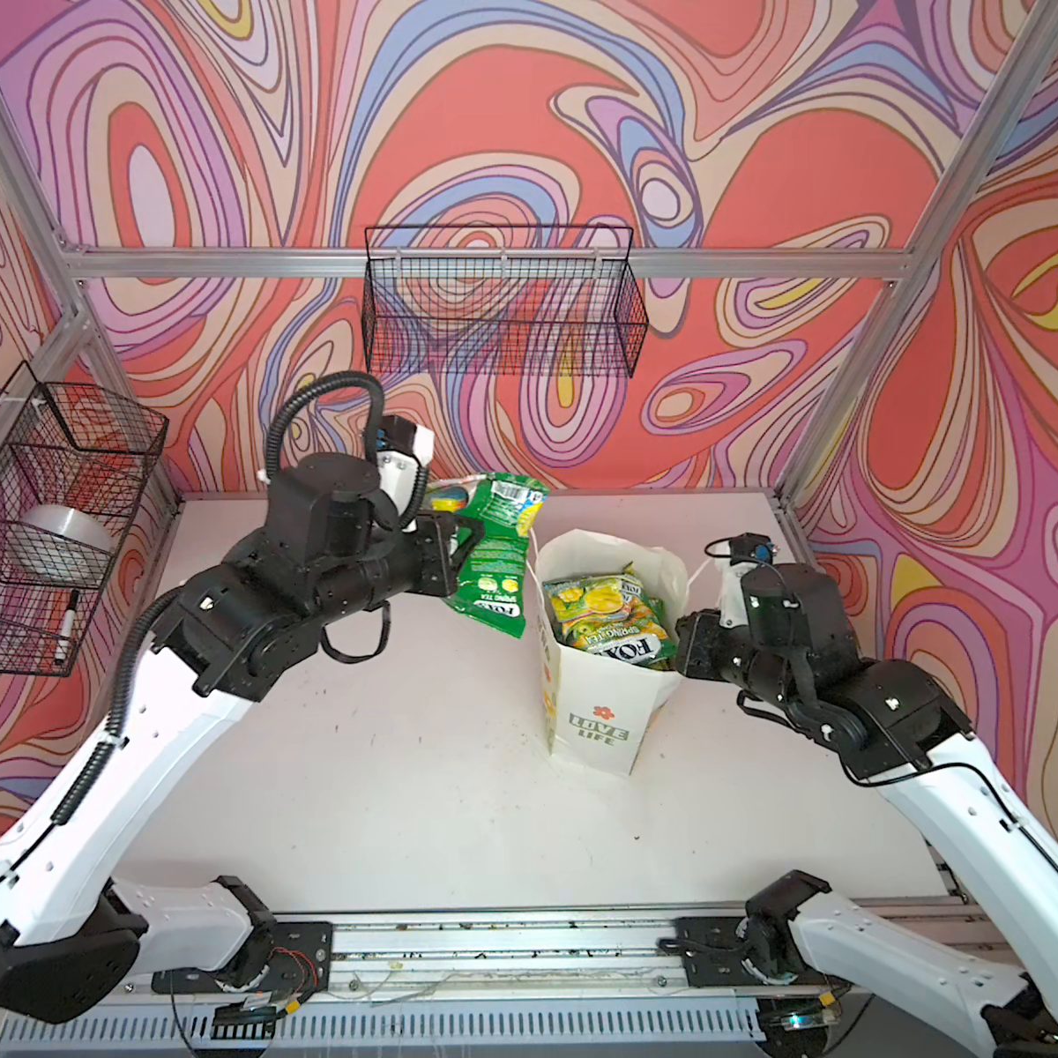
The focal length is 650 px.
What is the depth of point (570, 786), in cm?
88.5
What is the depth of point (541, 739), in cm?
92.0
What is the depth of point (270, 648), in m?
0.405
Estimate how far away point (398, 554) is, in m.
0.512
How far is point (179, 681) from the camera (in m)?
0.398
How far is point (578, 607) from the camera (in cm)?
81.2
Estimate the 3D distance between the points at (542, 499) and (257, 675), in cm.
31.2
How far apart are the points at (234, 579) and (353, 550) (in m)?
0.081
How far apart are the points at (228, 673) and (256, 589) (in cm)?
6.0
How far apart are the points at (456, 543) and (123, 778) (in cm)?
32.0
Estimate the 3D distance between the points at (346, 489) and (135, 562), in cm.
88.6
